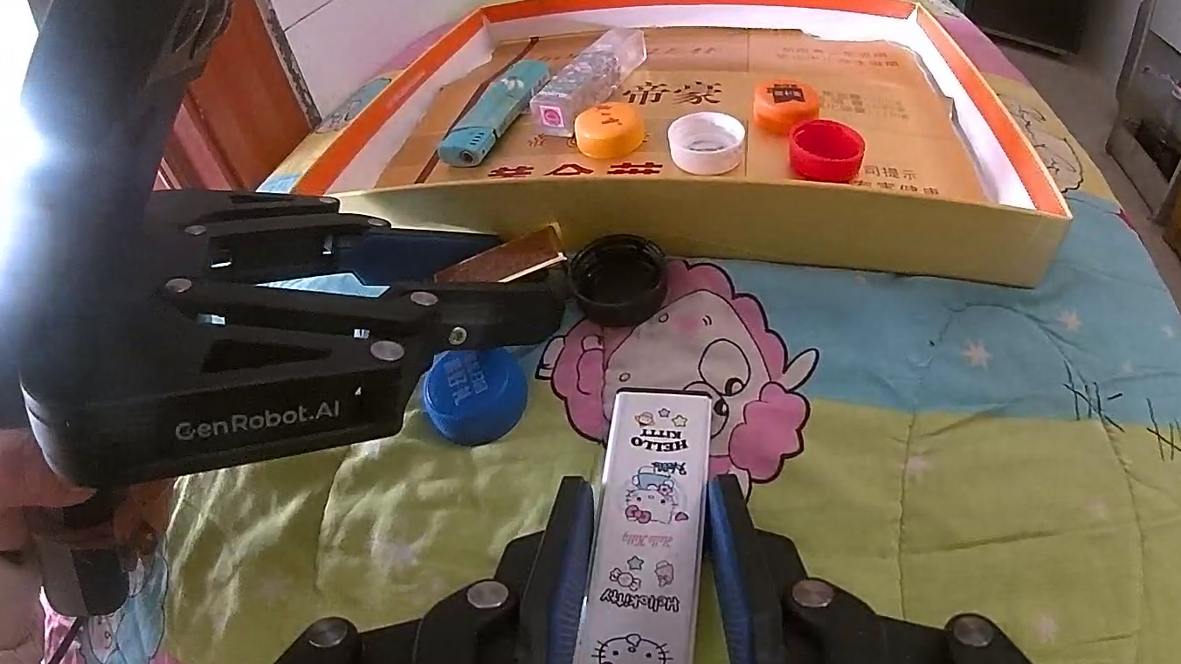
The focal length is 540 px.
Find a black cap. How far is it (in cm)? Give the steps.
Position in the image: (621, 273)
Endpoints: (570, 280), (666, 280)
Span in the image = 666 - 570 = 96 px
Physical span ≈ 3.0 cm
Distance from the camera = focal length × physical span / span in the image = 540 × 3.0 / 96 = 16.9 cm
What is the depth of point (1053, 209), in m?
0.140
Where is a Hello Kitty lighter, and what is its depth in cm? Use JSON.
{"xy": [645, 568], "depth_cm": 10.8}
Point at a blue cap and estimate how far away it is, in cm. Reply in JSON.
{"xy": [475, 390], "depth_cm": 14.0}
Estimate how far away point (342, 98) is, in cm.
33.8
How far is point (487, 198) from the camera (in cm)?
16.5
